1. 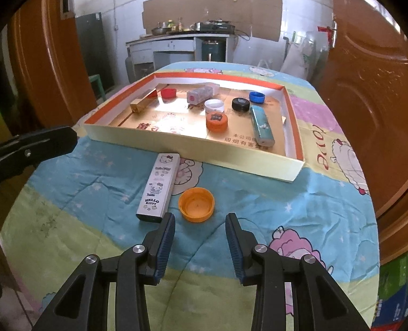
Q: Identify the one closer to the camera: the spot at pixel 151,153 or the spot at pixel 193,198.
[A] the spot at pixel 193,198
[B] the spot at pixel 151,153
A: A
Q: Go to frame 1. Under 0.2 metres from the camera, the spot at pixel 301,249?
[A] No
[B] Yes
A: B
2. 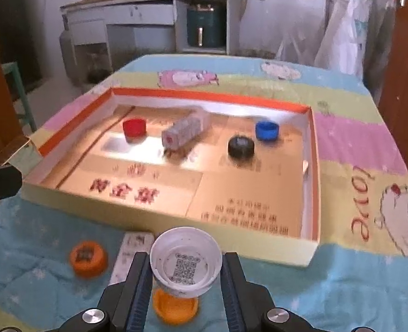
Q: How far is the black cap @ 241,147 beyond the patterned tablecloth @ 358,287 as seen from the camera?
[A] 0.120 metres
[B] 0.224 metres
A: A
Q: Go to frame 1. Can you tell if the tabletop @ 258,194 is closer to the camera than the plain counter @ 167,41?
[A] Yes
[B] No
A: A
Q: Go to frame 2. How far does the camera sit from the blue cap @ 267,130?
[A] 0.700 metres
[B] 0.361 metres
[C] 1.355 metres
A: B
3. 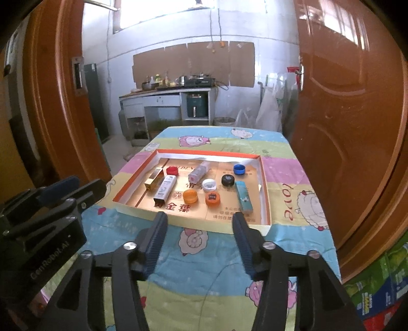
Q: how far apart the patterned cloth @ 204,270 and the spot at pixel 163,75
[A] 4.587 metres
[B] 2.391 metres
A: B
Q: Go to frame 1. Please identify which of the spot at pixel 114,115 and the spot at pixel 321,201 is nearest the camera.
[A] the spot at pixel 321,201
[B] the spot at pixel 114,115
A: A
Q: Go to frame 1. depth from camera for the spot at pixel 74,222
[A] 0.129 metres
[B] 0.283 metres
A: A
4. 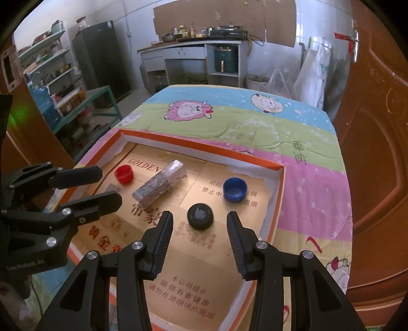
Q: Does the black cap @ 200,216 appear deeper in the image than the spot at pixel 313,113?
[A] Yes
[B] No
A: B
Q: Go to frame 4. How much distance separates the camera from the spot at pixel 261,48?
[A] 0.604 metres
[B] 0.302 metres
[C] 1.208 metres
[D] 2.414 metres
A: C
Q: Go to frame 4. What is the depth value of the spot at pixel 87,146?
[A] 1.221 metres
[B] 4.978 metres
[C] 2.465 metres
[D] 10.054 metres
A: A
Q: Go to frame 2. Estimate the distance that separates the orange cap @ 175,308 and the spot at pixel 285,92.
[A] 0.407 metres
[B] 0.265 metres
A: A
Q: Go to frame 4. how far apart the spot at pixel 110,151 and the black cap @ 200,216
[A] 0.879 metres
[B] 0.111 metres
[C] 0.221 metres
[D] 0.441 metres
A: C
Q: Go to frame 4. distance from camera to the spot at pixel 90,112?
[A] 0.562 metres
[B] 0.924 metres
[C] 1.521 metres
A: C
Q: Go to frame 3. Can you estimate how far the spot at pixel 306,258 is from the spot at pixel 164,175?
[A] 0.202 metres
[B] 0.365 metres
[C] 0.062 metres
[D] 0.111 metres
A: B
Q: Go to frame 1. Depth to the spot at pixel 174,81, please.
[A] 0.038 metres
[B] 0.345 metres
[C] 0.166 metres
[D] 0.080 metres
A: B
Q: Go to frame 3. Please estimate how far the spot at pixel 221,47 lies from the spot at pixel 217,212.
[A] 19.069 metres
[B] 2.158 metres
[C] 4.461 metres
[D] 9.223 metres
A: B
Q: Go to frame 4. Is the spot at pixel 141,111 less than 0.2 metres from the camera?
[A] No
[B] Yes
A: A
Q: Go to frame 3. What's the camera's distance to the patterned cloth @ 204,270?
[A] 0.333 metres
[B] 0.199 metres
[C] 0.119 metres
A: B
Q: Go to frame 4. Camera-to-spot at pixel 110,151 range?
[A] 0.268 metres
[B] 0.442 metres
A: A
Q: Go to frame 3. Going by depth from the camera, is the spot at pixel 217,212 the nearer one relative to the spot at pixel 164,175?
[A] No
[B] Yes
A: B
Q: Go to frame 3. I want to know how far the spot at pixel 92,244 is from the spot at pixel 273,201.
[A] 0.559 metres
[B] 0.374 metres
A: B
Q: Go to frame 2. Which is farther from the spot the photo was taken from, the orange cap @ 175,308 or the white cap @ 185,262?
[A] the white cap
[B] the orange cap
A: B
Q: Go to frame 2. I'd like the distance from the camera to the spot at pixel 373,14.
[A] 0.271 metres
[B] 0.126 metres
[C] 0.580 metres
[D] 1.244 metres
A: D
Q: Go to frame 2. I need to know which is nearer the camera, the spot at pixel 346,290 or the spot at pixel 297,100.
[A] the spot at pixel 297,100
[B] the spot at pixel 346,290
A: B
